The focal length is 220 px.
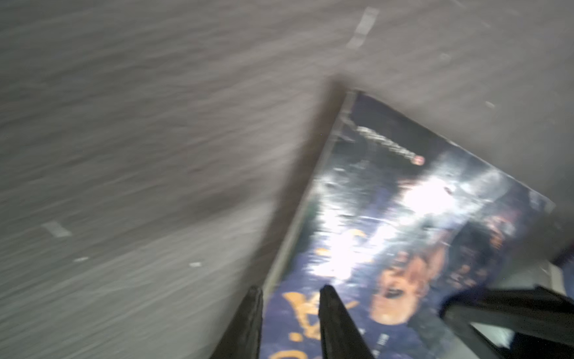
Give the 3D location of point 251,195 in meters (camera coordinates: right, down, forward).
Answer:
(-0.021, 0.009, 0.129)

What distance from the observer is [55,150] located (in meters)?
0.102

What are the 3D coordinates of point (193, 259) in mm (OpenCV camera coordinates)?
(-55, 44, 131)

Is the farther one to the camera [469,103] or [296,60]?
[469,103]

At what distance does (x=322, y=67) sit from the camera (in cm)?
11.9

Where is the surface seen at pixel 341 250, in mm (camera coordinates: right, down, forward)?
(33, 39, 132)

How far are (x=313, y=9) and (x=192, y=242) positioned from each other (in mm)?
135

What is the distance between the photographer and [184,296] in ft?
0.444

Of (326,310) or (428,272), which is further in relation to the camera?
(428,272)

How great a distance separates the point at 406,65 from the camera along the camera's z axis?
5.15 inches

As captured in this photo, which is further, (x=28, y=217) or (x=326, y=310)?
(x=28, y=217)

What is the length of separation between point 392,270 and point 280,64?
0.136 meters

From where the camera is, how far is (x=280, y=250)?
0.143 meters

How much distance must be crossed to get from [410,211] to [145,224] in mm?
154

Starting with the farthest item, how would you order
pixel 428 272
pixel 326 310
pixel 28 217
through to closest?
pixel 428 272 → pixel 28 217 → pixel 326 310

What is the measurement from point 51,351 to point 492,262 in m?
0.290

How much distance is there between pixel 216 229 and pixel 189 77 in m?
0.077

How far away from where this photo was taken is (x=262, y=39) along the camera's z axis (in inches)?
4.31

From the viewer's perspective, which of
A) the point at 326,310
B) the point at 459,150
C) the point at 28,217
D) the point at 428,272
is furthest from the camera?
the point at 428,272

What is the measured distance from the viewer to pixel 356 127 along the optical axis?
12.0cm

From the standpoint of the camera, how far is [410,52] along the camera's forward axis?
13.0 cm

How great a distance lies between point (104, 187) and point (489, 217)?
0.237 metres

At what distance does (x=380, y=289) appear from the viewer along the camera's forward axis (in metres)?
0.145
